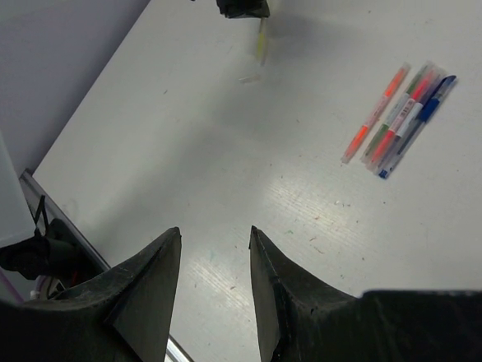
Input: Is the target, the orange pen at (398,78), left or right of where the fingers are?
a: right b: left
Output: a
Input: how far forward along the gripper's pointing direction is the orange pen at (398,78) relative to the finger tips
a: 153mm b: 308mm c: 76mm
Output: b
